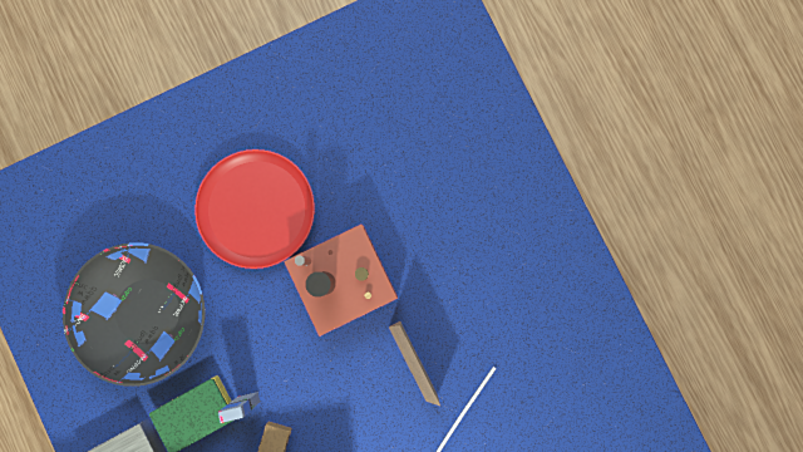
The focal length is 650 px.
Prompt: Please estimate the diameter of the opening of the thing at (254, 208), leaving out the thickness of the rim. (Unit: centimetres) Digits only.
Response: 14.7

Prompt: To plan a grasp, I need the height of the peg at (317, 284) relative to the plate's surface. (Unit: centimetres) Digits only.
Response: 5.6

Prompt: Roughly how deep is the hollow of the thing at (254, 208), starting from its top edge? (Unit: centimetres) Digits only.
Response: 1.1

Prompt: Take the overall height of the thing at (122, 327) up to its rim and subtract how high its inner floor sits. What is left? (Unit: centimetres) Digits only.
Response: 4.1

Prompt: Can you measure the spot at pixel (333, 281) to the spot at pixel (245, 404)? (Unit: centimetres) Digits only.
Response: 17.4

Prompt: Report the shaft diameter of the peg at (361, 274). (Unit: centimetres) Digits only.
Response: 1.6

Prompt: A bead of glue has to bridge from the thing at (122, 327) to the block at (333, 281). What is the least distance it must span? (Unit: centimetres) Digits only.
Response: 10.5

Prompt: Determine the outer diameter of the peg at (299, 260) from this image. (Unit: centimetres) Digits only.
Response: 1.1

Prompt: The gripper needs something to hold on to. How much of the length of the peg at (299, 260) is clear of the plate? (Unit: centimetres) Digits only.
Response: 5.5

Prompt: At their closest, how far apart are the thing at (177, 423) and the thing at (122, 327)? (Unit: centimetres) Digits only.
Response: 3.1

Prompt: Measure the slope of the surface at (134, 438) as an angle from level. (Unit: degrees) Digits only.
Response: 0

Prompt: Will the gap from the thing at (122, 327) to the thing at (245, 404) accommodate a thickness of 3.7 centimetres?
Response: yes

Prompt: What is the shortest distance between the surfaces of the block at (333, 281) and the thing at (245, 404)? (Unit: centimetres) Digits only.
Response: 11.0

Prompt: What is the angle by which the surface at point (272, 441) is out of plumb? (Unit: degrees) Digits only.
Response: 90

